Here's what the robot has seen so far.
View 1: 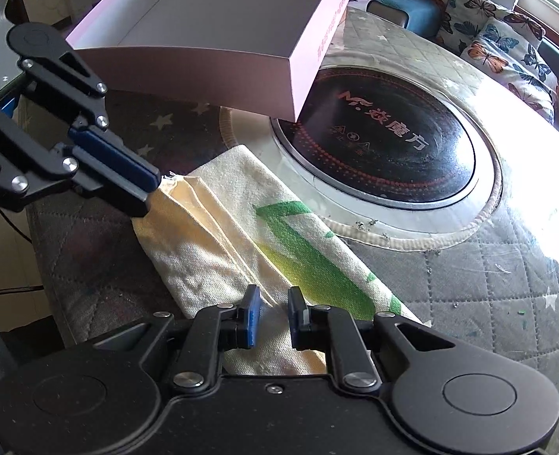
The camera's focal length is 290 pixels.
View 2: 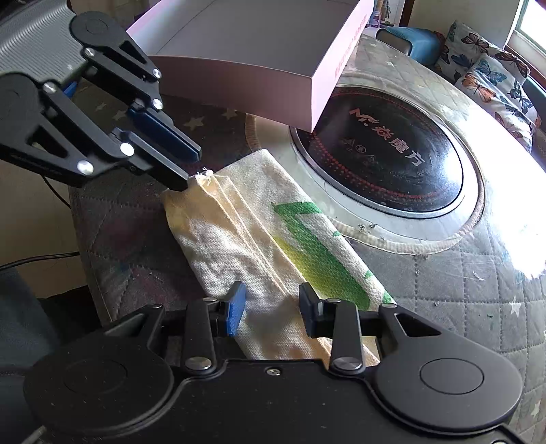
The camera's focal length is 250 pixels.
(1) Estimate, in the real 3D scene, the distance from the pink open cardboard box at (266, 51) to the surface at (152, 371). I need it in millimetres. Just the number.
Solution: 376
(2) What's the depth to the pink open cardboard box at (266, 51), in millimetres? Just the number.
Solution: 297
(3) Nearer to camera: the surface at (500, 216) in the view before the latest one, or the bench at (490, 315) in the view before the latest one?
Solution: bench at (490, 315) in the view before the latest one
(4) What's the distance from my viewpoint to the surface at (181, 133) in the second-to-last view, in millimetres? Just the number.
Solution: 257
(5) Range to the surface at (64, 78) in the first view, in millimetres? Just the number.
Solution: 120
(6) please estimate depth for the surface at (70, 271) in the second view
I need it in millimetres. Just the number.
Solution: 773
